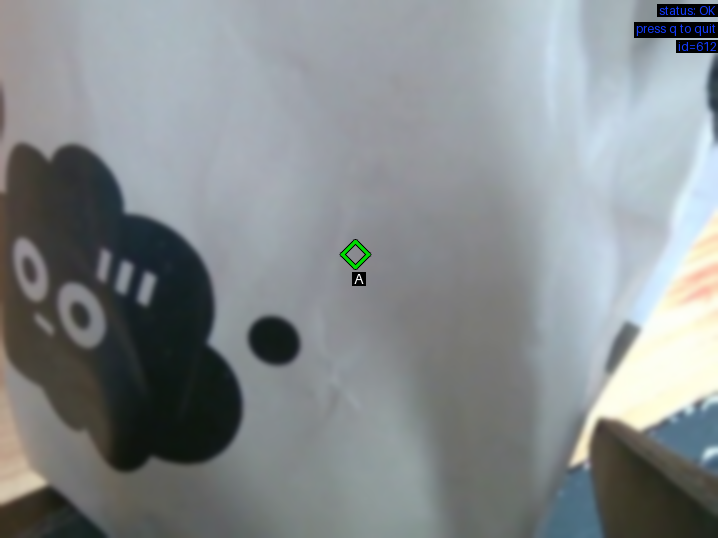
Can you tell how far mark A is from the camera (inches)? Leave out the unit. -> 2.8
